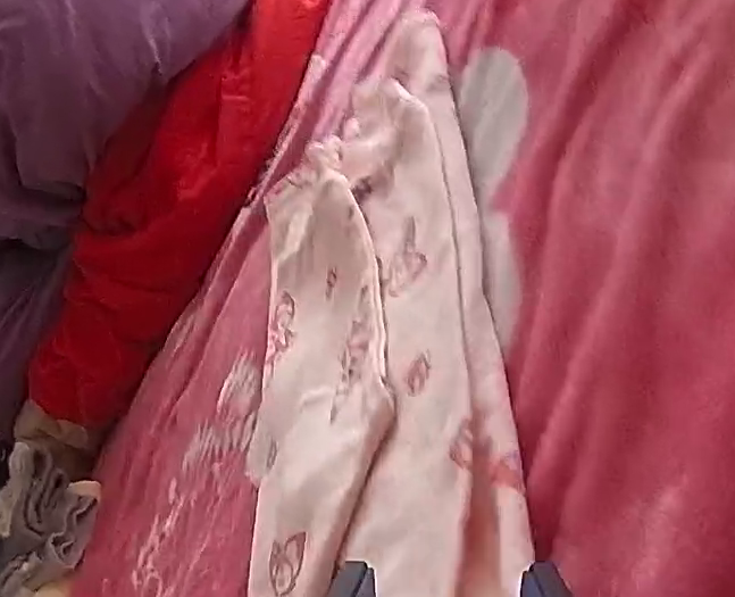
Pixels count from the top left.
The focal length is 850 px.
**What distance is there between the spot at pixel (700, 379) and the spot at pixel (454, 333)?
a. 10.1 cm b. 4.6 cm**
a

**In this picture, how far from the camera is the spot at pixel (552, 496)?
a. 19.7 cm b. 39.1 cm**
a

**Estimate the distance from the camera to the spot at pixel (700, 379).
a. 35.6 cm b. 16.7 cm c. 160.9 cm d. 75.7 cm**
b

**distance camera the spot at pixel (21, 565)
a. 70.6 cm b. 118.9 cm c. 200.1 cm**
a

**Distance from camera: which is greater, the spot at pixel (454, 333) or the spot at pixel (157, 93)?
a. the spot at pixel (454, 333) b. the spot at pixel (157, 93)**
b

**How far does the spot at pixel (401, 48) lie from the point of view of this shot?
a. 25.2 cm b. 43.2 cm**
b

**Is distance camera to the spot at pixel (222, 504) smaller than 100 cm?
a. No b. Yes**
b

